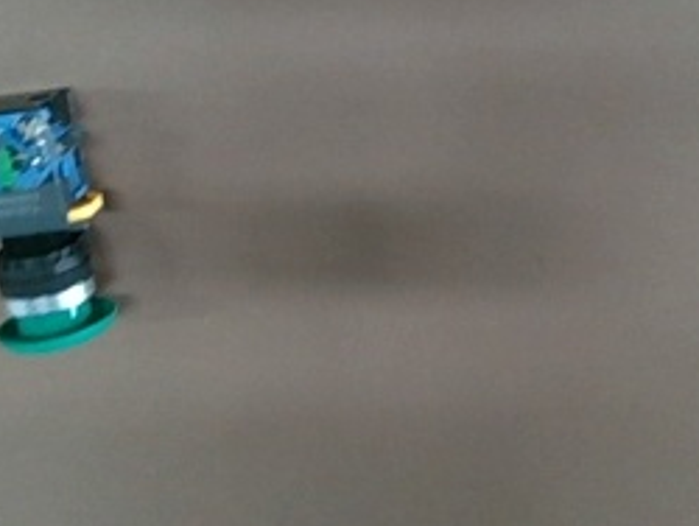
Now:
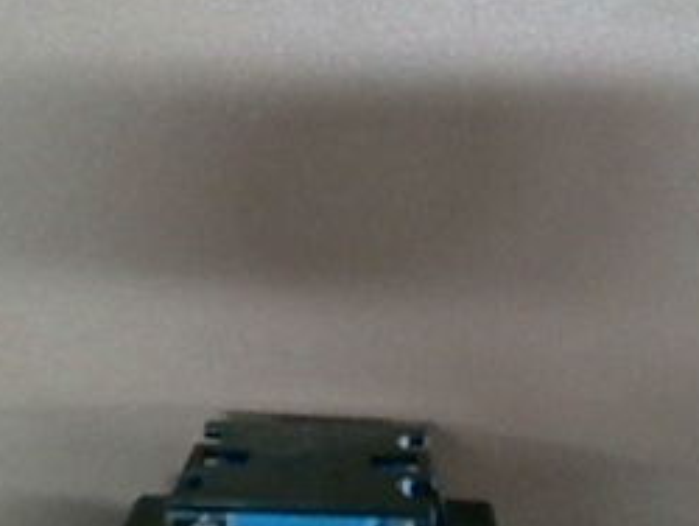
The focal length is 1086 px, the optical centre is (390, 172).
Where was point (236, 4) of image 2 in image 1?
out of view
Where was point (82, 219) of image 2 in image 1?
out of view
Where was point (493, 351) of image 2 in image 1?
[87, 32]
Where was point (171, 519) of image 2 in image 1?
out of view
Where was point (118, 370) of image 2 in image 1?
out of view
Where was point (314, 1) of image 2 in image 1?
out of view
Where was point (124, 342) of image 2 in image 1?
out of view
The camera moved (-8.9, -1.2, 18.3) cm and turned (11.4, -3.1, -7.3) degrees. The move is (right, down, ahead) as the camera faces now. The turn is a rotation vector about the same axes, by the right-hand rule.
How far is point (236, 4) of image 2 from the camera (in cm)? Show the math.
Same point in image 1: out of view, so can't triangulate
Depth by eye ≈ 15.9 cm
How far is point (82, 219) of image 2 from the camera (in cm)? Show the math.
Same point in image 1: out of view, so can't triangulate
Depth by eye ≈ 16.5 cm
